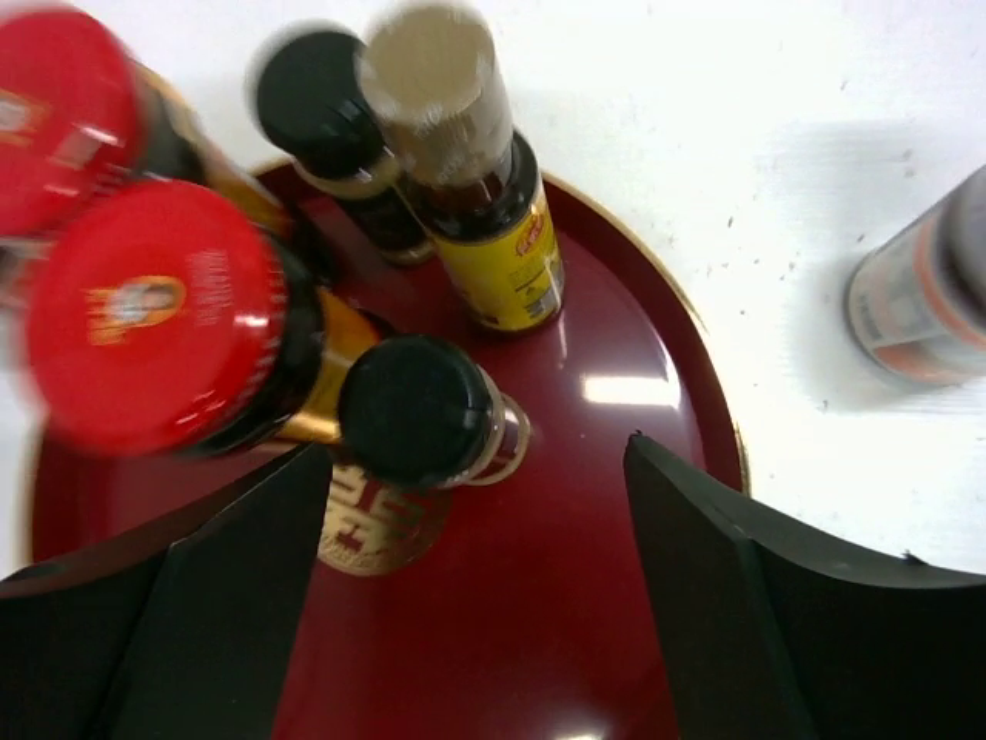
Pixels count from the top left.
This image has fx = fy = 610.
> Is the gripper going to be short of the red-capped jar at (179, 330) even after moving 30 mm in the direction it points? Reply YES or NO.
NO
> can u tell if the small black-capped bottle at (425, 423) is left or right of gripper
Left
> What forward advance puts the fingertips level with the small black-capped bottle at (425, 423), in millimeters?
10 mm
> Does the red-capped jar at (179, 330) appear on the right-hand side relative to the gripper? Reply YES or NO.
NO
